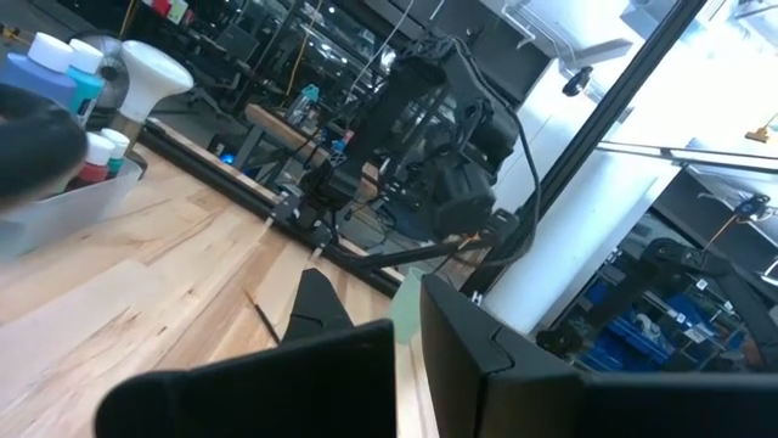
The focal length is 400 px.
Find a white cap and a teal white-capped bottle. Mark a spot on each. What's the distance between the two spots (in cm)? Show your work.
White cap: pixel (50, 52), depth ≈ 34.6 cm
Teal white-capped bottle: pixel (88, 56), depth ≈ 39.3 cm
Gap across the image ≈ 1.8 cm
Depth gap = 39.3 − 34.6 = 4.7 cm
Total distance = √(gap across the image² + depth gap²) = √(1.8² + 4.7²) = 5.0 cm
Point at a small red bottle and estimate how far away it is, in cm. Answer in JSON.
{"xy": [92, 174], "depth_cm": 39.6}
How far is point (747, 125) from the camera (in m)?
2.903
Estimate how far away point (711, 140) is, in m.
3.130
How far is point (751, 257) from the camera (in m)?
4.044
